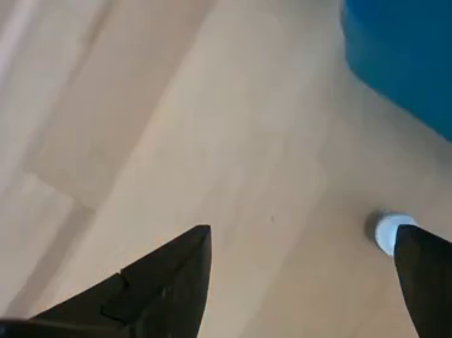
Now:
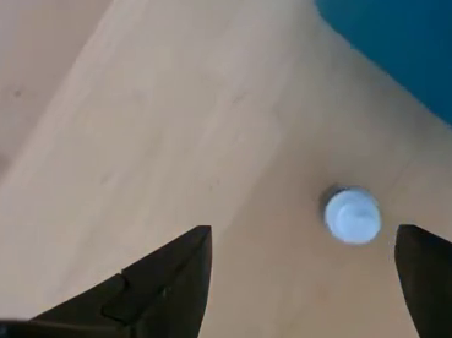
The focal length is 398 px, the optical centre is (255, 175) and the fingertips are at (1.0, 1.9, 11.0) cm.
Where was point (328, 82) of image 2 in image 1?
[363, 128]
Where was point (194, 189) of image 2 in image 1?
[255, 223]
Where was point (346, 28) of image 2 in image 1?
[372, 79]
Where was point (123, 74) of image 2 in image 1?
[188, 131]
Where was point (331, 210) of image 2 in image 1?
[378, 235]
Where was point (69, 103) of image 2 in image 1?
[144, 158]
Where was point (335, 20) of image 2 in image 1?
[363, 73]
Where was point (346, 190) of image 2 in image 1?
[388, 217]
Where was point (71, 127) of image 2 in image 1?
[147, 178]
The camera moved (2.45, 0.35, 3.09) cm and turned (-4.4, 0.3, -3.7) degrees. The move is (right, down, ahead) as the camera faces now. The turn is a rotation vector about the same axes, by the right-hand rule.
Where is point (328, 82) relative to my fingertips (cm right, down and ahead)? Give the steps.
Match in image 1: (363, 128)
Lens distortion: small
Without the rotation = (363, 128) rotated by (4.4, -0.3, 3.7) degrees = (366, 104)
Parallax in x = 366 - 328 = 38 px
Pixels from centre = 366 - 255 = 111 px
Depth = (focal length * move right - pixels from centre * move ahead) / parallax = (398 * 2.45 - 111 * 3.09) / 38 = (975.1 - 342.99) / 38 = 632.11 / 38 = 16.6 cm
Right of the camera = (x - centre x) * depth / focal length = (328 - 255) * 16.6 / 398 = 3.0 cm
Down from the camera = (y - centre y) * depth / focal length = (82 - 175) * 16.6 / 398 = -3.9 cm
From the fingertips = (right, down, depth) - fingertips = (3.0, -3.9, 16.6) - (1.0, 1.9, 11.0) = (2.0, -5.8, 5.6) cm
Is that point where the fingertips would close? no
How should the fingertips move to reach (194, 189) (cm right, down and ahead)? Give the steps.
Match in image 1: (255, 223)
Lens distortion: small
Without the rotation = (255, 223) rotated by (4.4, -0.3, 3.7) degrees = (251, 192)
Parallax in x = 251 - 194 = 57 px
Pixels from centre = 251 - 255 = -4 px
Depth = (focal length * move right - pixels from centre * move ahead) / parallax = (398 * 2.45 - (-4) * 3.09) / 57 = (975.1 - (-12.36)) / 57 = 987.46 / 57 = 17.3 cm
Right of the camera = (x - centre x) * depth / focal length = (194 - 255) * 17.3 / 398 = -2.7 cm
Down from the camera = (y - centre y) * depth / focal length = (189 - 175) * 17.3 / 398 = 0.6 cm
From the fingertips = (right, down, depth) - fingertips = (-2.7, 0.6, 17.3) - (1.0, 1.9, 11.0) = (-3.7, -1.3, 6.3) cm
Is that point where the fingertips would close? no
